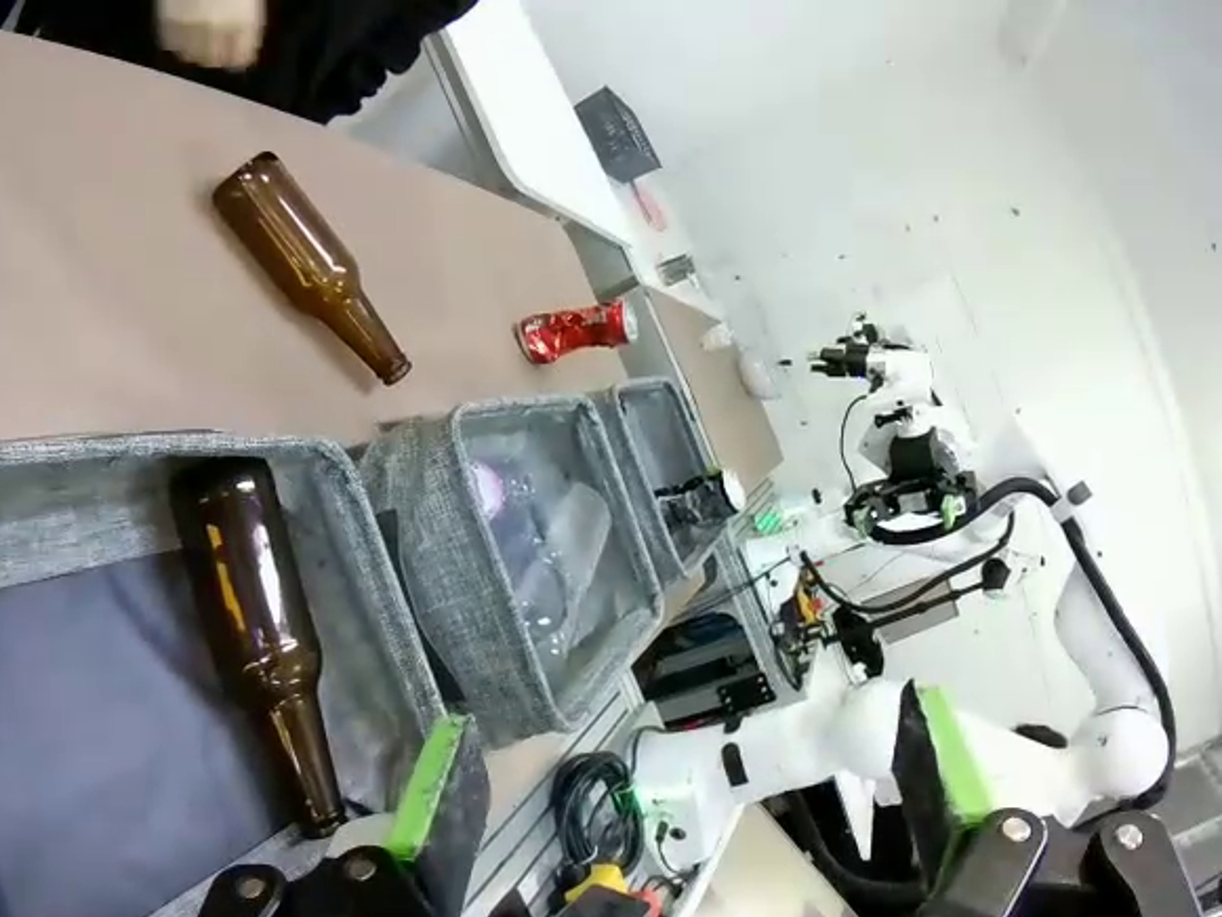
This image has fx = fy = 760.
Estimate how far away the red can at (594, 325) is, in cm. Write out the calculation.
True span: about 12.9 cm
Opposite edges: (520, 344), (635, 316)
Span in the image = sqrt((635 - 520)^2 + (344 - 316)^2) = 118 px
Distance from the camera = focal length * true span / span in the image = 760 * 12.9 / 118 = 83.1 cm
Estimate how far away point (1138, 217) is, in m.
2.378
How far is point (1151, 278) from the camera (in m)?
2.416
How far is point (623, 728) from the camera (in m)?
1.031
